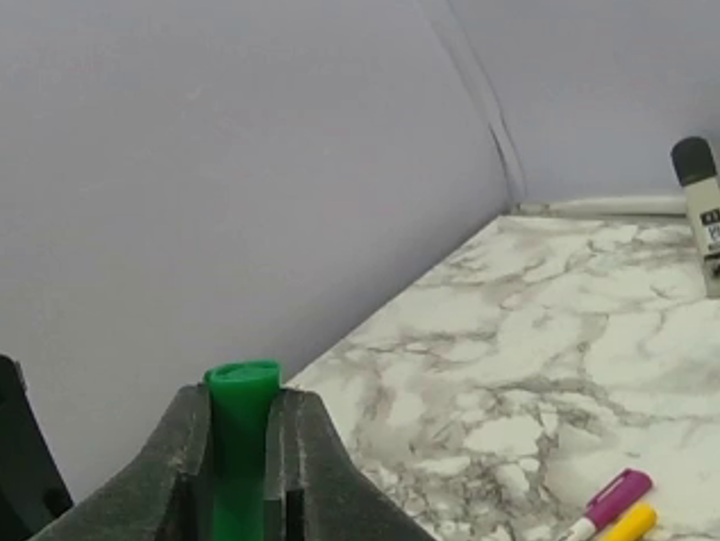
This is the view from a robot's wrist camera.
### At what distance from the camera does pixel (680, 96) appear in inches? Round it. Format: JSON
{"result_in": 28}

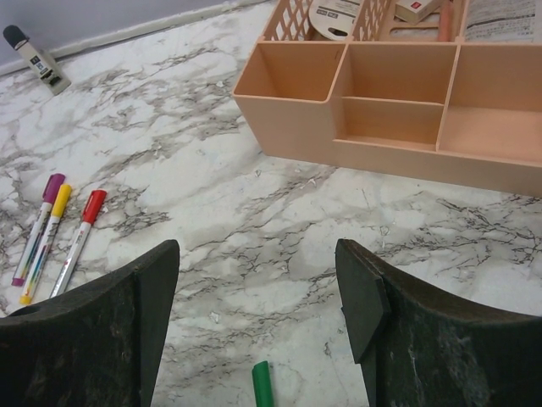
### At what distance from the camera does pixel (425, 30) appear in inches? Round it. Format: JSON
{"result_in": 14}

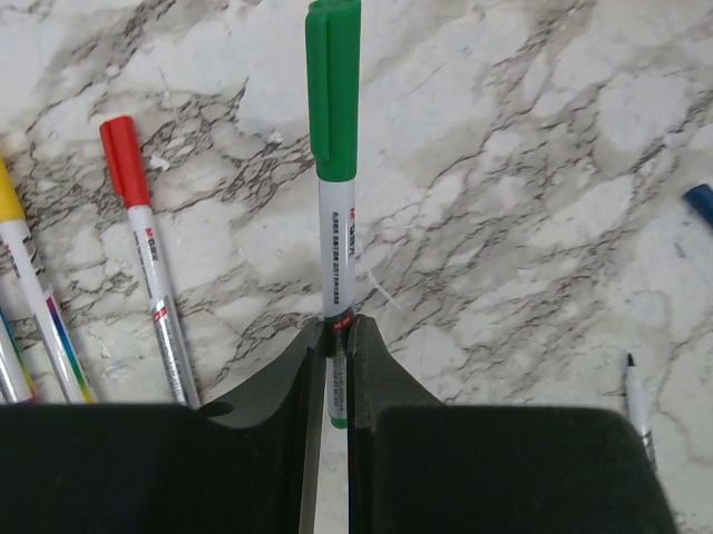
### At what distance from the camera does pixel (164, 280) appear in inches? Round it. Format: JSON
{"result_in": 8}

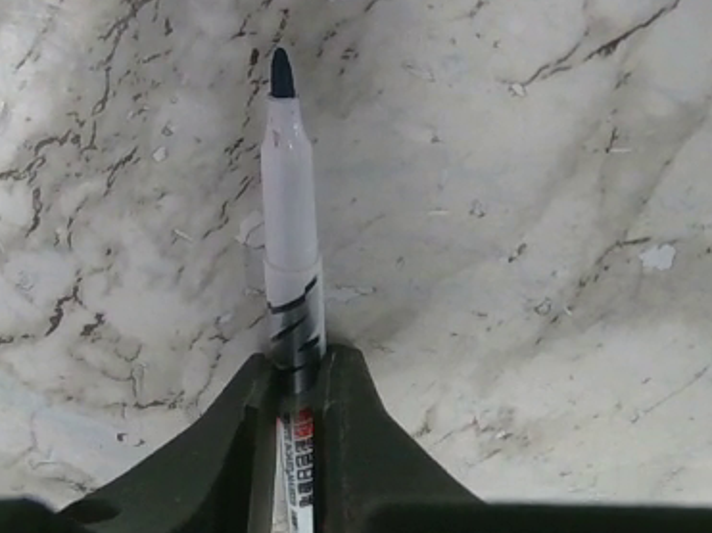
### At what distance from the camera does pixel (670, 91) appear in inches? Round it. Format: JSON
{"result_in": 5}

